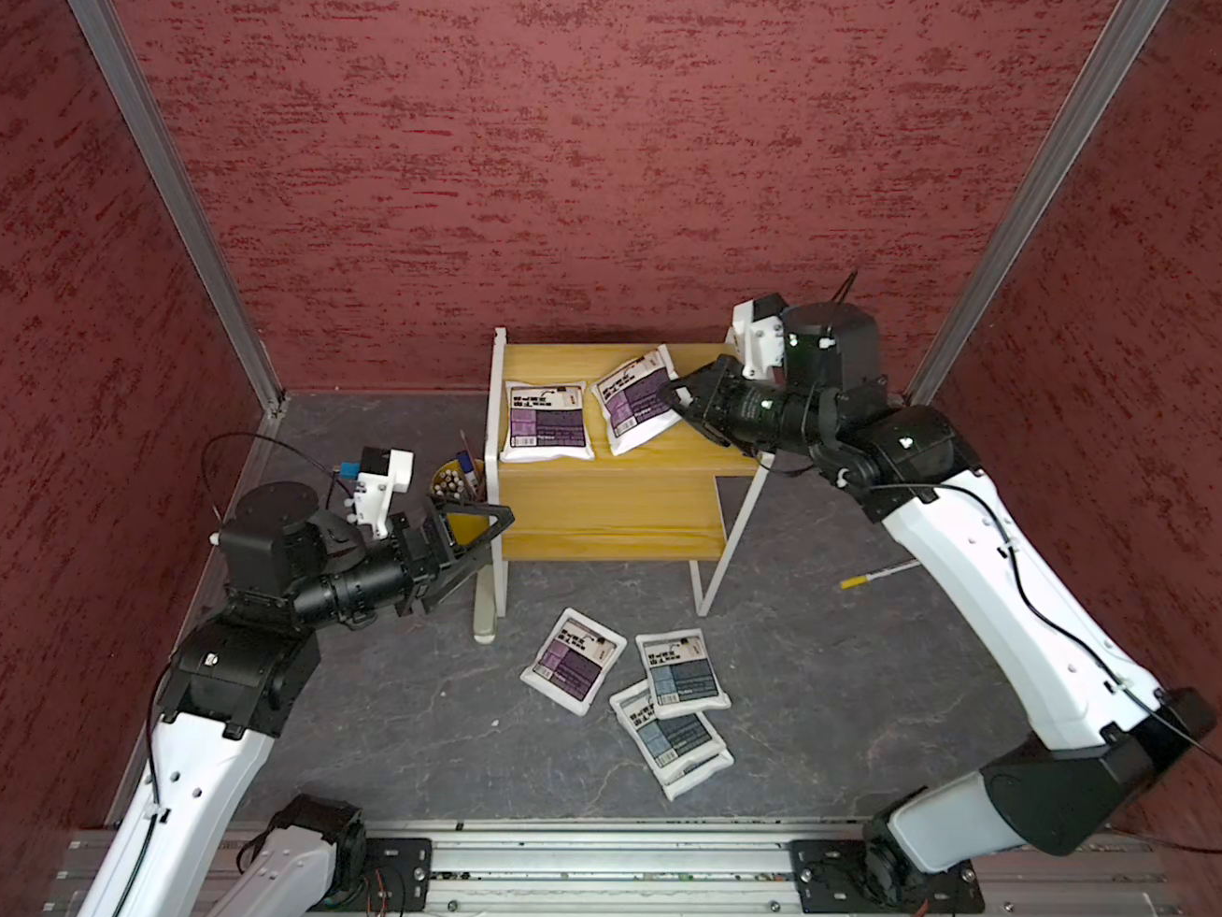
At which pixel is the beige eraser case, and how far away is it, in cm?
(485, 595), 93.2 cm
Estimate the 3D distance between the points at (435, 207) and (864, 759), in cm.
93.8
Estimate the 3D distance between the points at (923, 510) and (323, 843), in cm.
59.7
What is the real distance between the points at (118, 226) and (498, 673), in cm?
75.1
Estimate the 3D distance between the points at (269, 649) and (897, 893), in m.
0.64
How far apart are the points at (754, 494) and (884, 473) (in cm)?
25.3
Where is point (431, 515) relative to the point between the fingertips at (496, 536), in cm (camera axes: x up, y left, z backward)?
2.6, 4.4, 8.7
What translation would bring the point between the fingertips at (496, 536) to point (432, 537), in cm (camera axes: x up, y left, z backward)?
1.0, 4.2, 9.4
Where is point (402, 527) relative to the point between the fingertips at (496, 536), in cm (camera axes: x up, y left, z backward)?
1.6, 6.9, 7.6
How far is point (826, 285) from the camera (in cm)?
108.5
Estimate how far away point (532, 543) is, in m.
0.84
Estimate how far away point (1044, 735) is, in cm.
44.2
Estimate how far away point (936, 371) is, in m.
1.21
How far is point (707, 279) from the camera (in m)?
1.08
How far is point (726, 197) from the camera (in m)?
0.97
